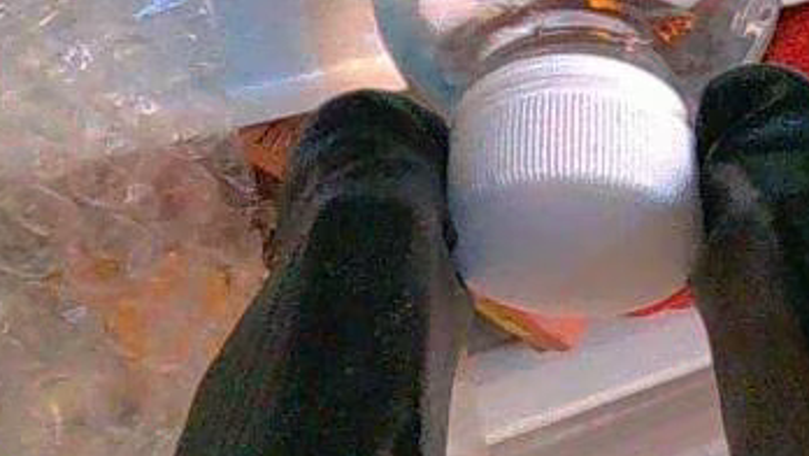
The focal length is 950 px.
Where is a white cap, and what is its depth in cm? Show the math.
Position in the image: (575, 215)
Edge pixels: (574, 54), (574, 312)
Apparent size = 312 - 54 = 258 px
Physical size ~ 2.5 cm
Depth = focal length * physical size / apparent size = 950 * 2.5 / 258 = 9.2 cm
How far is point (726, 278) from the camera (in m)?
0.08
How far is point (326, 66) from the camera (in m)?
0.14
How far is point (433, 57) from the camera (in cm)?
11.1
